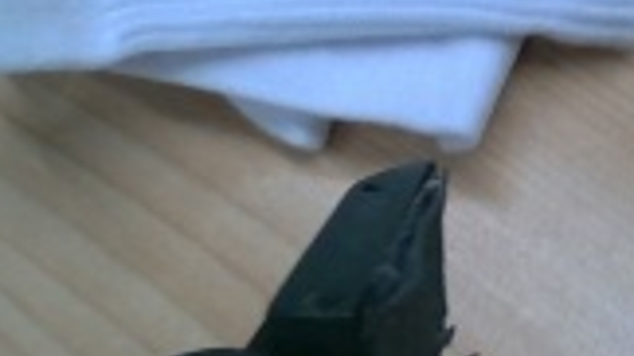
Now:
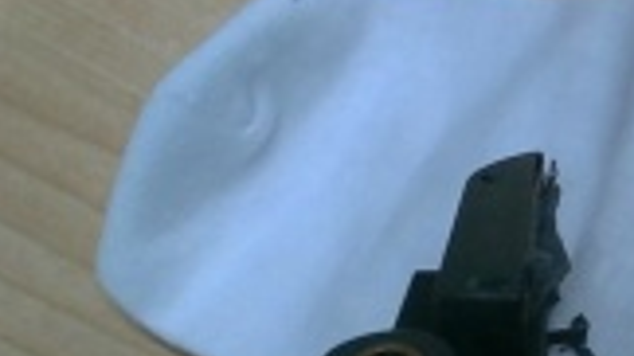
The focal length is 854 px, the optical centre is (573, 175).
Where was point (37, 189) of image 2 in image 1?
out of view
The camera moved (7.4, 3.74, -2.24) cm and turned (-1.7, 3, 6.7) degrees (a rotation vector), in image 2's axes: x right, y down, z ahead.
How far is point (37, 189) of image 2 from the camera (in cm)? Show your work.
In image 1: out of view, so can't triangulate
Depth by eye ≈ 17.0 cm
